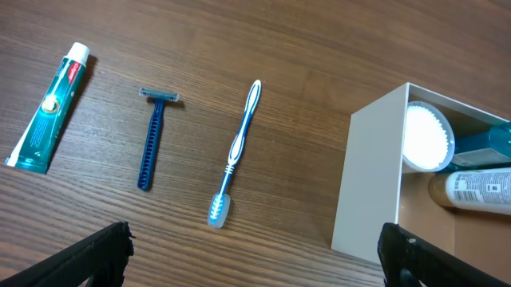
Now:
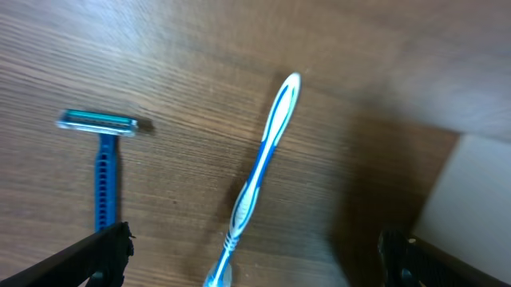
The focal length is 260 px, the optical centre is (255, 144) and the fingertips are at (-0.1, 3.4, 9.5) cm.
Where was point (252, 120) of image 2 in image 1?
[238, 104]
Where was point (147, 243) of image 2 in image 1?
[171, 179]
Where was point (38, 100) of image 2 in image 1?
[124, 89]
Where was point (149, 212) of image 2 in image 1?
[176, 157]
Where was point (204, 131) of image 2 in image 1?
[212, 108]
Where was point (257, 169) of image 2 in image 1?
[242, 126]
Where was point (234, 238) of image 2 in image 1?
[232, 165]
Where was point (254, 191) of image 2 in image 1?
[241, 139]
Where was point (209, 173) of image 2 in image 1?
[214, 132]
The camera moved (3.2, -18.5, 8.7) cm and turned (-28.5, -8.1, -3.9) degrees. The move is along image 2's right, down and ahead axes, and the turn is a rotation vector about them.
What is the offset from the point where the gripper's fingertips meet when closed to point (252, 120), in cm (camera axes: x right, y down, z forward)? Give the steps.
In image 1: (238, 104)
Lens distortion: small
Corrected for the turn = (238, 104) rotated by (28.5, 8.1, 3.9) degrees = (285, -54)
Parallax in y = -54 - 120 = -174 px
Pixels from centre = -54 - 144 = -198 px
Depth = (focal length · move down - pixels from centre · move ahead) / parallax = (260 · (-18.5) - (-198) · 8.7) / (-174) = (-4810 - (-1722.6)) / (-174) = -3087.4 / (-174) = 17.7 cm
Right of the camera = (x - centre x) · depth / focal length = (252 - 255) · 17.7 / 260 = -0.2 cm
Down from the camera = (y - centre y) · depth / focal length = (120 - 144) · 17.7 / 260 = -1.6 cm
From the fingertips = (right, down, depth) - fingertips = (-0.2, -1.6, 17.7) - (-0.1, 3.4, 9.5) = (-0.1, -5.0, 8.2) cm
Between the fingers? no
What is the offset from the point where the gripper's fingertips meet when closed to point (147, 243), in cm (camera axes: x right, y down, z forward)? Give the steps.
In image 1: (171, 179)
Lens distortion: small
Corrected for the turn = (171, 179) rotated by (28.5, 8.1, 3.9) degrees = (209, 41)
Parallax in y = 41 - 243 = -202 px
Pixels from centre = 41 - 144 = -103 px
Depth = (focal length · move down - pixels from centre · move ahead) / parallax = (260 · (-18.5) - (-103) · 8.7) / (-202) = (-4810 - (-896.1)) / (-202) = -3913.9 / (-202) = 19.4 cm
Right of the camera ≈ -8.2 cm
Down from the camera ≈ 7.5 cm
From the fingertips = (right, down, depth) - fingertips = (-8.2, 7.5, 19.4) - (-0.1, 3.4, 9.5) = (-8.1, 4.1, 9.9) cm
Between the fingers? no
